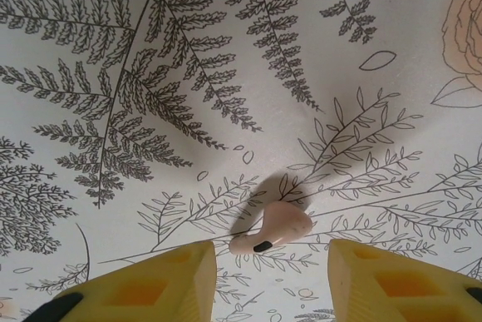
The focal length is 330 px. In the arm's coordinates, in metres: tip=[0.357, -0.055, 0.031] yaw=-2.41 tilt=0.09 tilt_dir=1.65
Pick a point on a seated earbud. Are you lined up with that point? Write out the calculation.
Seated earbud: pixel (285, 224)
Spot straight below the gripper: (273, 231)
Gap right in the picture ~ 0.003 m
Gap up in the picture ~ 0.002 m
Picture right, in the arm's axes = (cos(yaw), sin(yaw)) = (cos(-2.41), sin(-2.41)) = (-0.744, -0.668)
Picture up, in the arm's axes = (-sin(yaw), cos(yaw)) = (0.668, -0.744)
Move = gap right * picture right + gap up * picture up = 0.003 * (-0.744, -0.668) + 0.002 * (0.668, -0.744) = (-0.001, -0.003) m
Target = tip + move = (0.357, -0.055) + (-0.001, -0.003) = (0.356, -0.058) m
Distance to move = sqrt((-0.001)**2 + (-0.003)**2) = 0.003 m
Lined up (within 0.02 m)? 0.003 < 0.02, so yes
